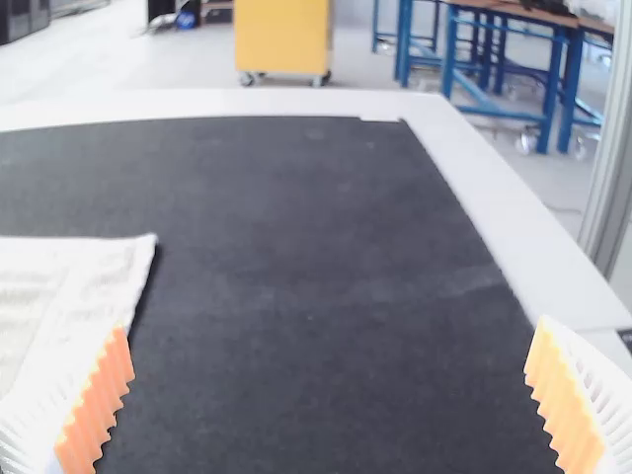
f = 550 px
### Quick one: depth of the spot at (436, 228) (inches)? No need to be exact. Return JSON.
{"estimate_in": 22}

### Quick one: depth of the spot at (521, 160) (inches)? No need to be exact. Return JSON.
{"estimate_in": 114}

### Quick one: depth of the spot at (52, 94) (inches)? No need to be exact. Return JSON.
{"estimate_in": 133}

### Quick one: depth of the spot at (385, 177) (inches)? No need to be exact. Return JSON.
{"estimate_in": 27}

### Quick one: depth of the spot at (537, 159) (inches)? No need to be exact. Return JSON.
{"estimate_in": 116}

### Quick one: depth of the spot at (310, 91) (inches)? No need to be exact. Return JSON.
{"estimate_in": 41}

